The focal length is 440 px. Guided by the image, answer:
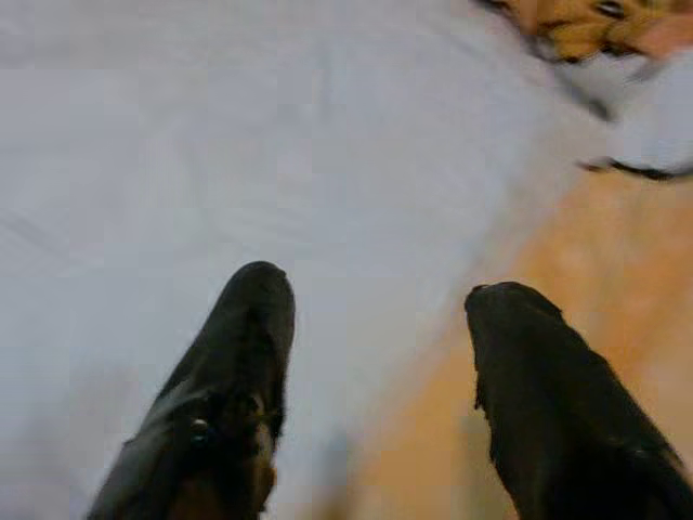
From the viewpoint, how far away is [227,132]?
0.990 ft

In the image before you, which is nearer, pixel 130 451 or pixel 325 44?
pixel 130 451

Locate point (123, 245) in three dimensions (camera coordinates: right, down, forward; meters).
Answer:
(-0.117, -0.006, 0.229)

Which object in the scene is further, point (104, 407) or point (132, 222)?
point (132, 222)

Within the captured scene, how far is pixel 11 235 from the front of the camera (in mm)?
229

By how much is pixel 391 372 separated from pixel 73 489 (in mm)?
129

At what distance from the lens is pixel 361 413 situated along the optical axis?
0.572 ft

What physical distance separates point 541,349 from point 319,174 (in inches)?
8.76

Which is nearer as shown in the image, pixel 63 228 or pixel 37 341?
pixel 37 341

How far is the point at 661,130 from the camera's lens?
303 mm

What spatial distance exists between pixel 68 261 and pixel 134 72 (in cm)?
19.8

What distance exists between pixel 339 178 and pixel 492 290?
0.19 meters

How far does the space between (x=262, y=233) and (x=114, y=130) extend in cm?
14.2

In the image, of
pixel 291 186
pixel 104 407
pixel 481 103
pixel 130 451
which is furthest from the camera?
pixel 481 103

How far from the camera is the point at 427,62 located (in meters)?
0.40

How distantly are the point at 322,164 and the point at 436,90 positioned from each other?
14.4cm

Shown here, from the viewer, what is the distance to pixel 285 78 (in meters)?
0.36

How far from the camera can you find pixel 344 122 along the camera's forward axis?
0.32 meters

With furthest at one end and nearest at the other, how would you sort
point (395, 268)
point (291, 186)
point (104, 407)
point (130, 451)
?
point (291, 186) > point (395, 268) > point (104, 407) > point (130, 451)

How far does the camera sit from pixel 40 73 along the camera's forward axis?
33.5cm

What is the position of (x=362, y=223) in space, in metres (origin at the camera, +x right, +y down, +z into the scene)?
(0.009, -0.019, 0.251)

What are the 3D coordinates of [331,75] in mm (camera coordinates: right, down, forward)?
(-13, -153, 371)

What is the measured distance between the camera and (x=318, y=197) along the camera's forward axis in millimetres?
264
